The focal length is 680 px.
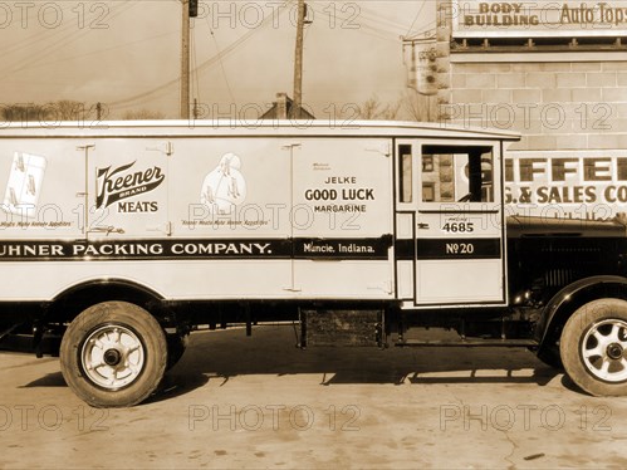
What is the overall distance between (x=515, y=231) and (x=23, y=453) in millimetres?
5078

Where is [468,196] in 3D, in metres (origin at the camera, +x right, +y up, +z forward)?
(1.65, 0.41, 7.23)

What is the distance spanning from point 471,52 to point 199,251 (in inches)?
313

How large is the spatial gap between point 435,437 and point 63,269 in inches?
148

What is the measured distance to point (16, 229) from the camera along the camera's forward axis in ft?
21.2

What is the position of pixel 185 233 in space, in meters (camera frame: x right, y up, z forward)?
(-1.24, 0.02, 6.54)

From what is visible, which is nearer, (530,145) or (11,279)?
(11,279)

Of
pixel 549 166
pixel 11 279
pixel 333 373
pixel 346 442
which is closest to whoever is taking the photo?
pixel 346 442

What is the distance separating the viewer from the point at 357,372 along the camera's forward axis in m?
7.83

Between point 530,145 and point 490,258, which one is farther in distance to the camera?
point 530,145

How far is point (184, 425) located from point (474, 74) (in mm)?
9026

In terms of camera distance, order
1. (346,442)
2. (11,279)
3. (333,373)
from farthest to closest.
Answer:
(333,373) > (11,279) > (346,442)

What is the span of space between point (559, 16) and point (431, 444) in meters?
9.68

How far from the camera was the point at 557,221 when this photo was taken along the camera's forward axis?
7465 millimetres

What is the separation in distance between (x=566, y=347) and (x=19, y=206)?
5.48m

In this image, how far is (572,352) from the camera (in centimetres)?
669

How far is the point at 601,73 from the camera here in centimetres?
1240

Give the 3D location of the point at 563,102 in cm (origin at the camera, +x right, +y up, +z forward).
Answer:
(456, 242, 1240)

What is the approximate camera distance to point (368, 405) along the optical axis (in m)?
6.46

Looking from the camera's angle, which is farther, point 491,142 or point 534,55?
point 534,55

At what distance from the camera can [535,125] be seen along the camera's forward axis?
1239cm

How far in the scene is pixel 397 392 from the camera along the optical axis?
6940 mm

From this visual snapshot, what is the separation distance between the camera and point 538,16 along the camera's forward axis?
12.3 m
